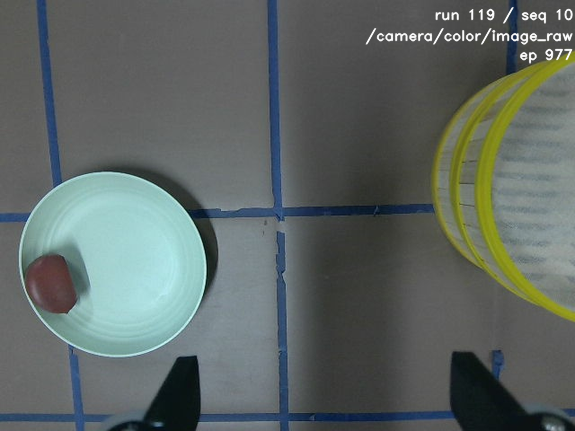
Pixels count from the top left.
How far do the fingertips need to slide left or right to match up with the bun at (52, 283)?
Left: 26.0 centimetres
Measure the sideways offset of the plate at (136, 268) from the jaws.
Left: 18.6 centimetres
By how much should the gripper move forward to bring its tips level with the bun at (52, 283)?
26.5 centimetres
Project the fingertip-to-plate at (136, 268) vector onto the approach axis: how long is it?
30.0 centimetres
